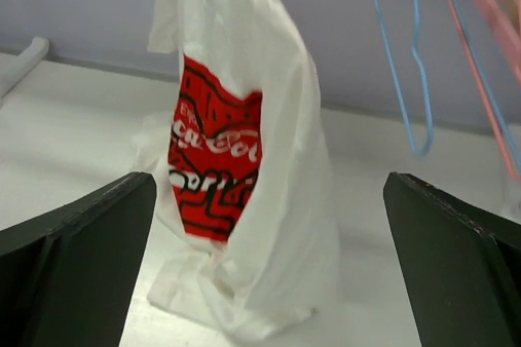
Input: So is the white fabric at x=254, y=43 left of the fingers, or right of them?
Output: left
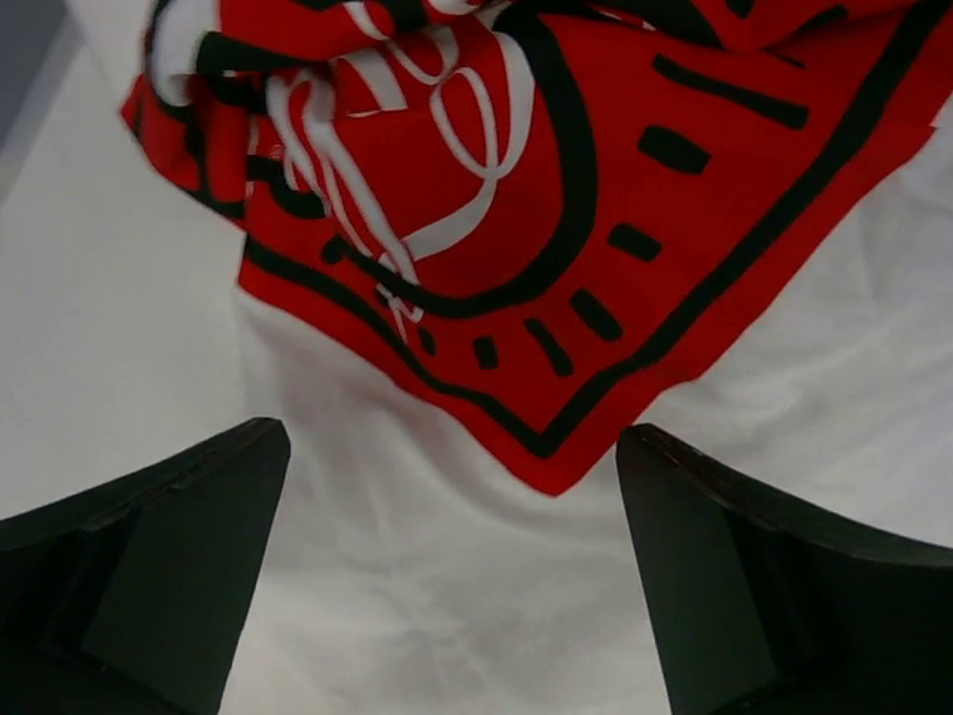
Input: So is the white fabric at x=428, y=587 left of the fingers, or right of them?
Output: left
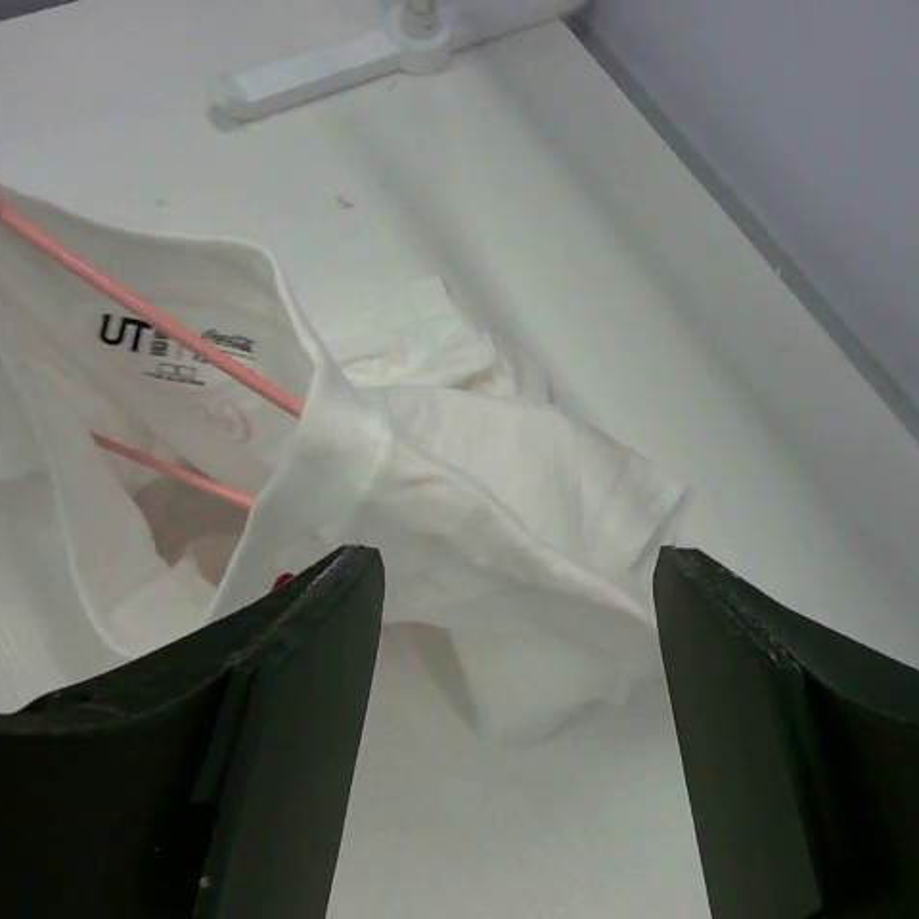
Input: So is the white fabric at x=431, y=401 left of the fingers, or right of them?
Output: left
